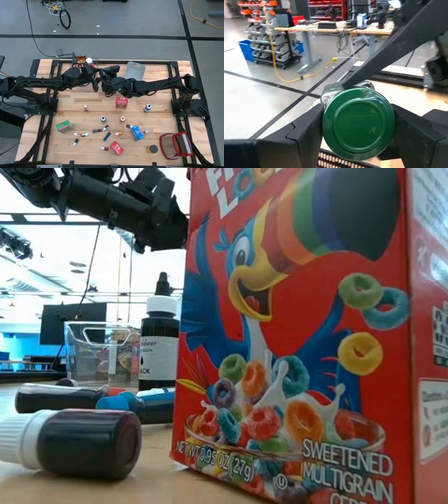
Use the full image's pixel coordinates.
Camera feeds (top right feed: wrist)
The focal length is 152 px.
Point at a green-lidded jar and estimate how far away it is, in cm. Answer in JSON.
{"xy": [358, 122], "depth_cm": 8.6}
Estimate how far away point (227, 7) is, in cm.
595.7
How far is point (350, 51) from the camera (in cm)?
353.6
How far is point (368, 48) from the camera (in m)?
3.61
